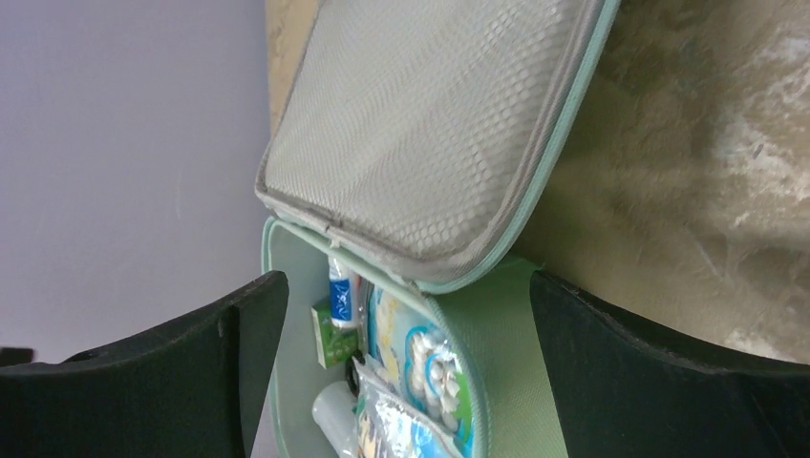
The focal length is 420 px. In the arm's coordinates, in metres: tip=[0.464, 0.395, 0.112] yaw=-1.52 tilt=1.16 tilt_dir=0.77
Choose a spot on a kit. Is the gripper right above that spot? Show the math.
Kit: pixel (436, 94)
Going straight down, the gripper lands at: (423, 275)
Error right in the image ≈ -0.022 m, ignoring height (the point only appears right of the landing spot because of the viewpoint)
Error up in the image ≈ 0.070 m
Image right, in the arm's axes = (cos(yaw), sin(yaw)) = (cos(-1.52), sin(-1.52)) = (0.051, -0.999)
Image up, in the arm's axes = (-sin(yaw), cos(yaw)) = (0.999, 0.051)
Move = error right × image right + error up × image up = -0.022 × (0.051, -0.999) + 0.070 × (0.999, 0.051) = (0.069, 0.026) m
Goal = tip + move = (0.464, 0.395) + (0.069, 0.026) = (0.533, 0.421) m
Distance to move = √(0.069² + 0.026²) = 0.074 m
Lined up (within 0.02 m)? 0.074 ≥ 0.02, so no
